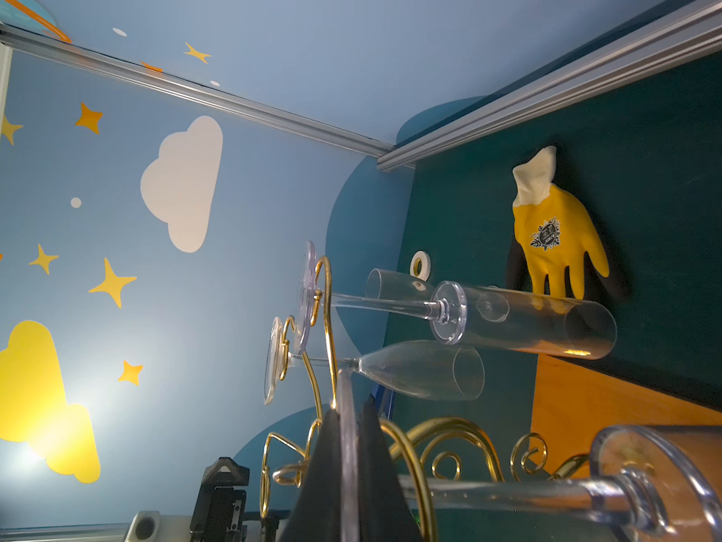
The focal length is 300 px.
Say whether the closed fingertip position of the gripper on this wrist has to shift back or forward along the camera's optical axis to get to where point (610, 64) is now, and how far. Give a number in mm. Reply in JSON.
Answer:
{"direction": "forward", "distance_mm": 192}

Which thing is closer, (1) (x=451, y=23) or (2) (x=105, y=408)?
(1) (x=451, y=23)

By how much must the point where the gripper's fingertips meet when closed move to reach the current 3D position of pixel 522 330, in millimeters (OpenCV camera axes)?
(124, -4, 137)

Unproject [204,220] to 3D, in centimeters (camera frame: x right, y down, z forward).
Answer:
(-39.6, -12.2, 73.1)

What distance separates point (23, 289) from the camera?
24.98 inches

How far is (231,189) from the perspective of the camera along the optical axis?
74.1cm

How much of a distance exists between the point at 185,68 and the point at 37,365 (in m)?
0.71

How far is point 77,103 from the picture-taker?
61.1 centimetres

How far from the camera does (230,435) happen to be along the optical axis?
83.4cm

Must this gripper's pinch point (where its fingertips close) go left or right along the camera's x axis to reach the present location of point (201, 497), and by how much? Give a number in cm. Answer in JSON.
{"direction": "left", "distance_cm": 21.6}

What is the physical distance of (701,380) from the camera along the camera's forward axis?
28.4cm

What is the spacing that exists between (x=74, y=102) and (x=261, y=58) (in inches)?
18.82

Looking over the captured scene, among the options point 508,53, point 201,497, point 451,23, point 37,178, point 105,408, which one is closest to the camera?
point 451,23

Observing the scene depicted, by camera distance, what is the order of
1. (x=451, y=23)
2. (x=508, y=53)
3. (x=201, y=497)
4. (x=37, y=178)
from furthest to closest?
(x=37, y=178)
(x=201, y=497)
(x=508, y=53)
(x=451, y=23)

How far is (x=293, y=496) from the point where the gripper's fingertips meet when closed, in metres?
0.90

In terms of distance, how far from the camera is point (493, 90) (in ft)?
1.54

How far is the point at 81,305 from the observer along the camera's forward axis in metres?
0.68

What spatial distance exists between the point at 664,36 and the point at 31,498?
4.304 ft

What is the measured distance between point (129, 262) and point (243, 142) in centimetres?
38.8

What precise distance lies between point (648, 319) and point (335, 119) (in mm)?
655

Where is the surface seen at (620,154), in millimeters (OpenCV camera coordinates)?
(295, -126, 357)

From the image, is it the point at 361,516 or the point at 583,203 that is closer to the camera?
the point at 361,516

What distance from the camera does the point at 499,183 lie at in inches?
20.74

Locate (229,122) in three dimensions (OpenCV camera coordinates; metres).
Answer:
(-0.331, -0.351, 0.715)

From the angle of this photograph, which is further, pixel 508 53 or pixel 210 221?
pixel 210 221

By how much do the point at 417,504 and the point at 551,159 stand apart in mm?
451

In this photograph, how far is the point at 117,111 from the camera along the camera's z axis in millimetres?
637
